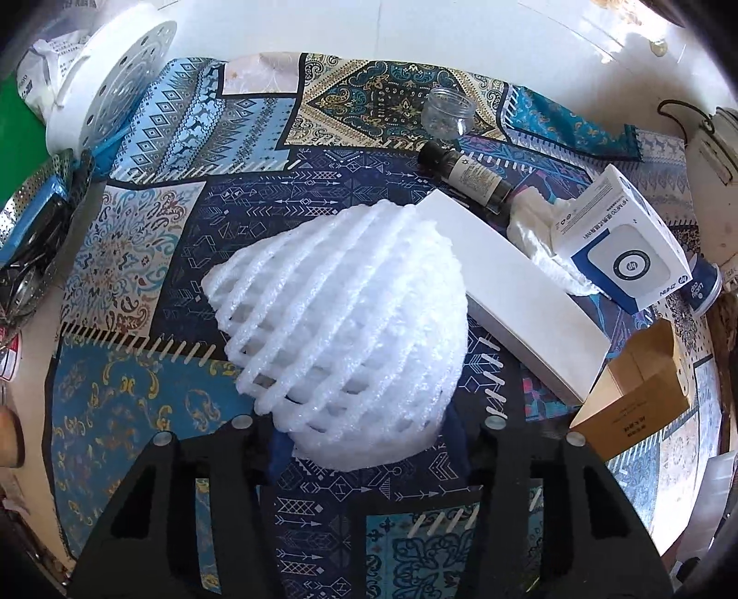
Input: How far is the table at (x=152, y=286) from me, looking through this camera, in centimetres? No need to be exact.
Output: Approx. 15 cm
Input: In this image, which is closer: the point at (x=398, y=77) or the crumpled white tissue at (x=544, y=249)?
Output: The crumpled white tissue at (x=544, y=249)
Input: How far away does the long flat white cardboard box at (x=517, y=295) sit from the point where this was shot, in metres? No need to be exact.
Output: Approx. 0.14 m
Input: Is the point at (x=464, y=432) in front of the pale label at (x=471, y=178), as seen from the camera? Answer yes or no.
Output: Yes
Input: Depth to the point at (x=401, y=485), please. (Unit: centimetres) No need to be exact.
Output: Approx. 11 cm
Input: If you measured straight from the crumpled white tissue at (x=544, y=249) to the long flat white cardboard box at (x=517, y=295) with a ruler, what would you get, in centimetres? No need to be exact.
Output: Approx. 5 cm
